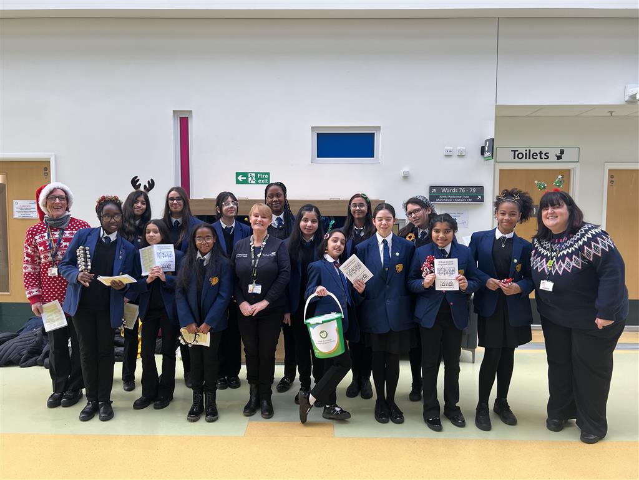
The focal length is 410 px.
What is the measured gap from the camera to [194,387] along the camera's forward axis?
3.47 meters

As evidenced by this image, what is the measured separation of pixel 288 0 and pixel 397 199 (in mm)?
2915

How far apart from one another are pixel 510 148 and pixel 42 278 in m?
6.36

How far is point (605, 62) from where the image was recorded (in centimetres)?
548

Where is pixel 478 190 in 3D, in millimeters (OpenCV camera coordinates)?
(2164, -665, 5512)

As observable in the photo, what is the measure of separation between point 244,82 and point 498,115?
3822 millimetres

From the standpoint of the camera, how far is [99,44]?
17.9ft

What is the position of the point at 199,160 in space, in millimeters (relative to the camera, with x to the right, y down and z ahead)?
(-1648, -1091, 5570)

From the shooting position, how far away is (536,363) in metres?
4.90

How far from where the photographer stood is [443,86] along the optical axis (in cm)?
549

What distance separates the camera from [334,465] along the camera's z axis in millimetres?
2807

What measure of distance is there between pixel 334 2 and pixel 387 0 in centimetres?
69

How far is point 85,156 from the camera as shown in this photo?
557cm

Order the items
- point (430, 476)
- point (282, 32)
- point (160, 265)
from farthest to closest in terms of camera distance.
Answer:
point (282, 32)
point (160, 265)
point (430, 476)

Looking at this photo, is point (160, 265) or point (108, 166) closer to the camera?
point (160, 265)

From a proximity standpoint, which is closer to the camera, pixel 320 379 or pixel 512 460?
pixel 512 460

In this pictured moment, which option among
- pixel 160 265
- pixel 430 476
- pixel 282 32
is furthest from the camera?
pixel 282 32

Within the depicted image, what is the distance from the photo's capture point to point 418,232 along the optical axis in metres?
3.84

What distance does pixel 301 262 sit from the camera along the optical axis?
363cm

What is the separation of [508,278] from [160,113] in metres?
4.77

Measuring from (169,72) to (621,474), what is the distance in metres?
6.24

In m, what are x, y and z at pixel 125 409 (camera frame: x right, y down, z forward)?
(-1.74, 1.51, 3.64)

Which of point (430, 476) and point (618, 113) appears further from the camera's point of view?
point (618, 113)
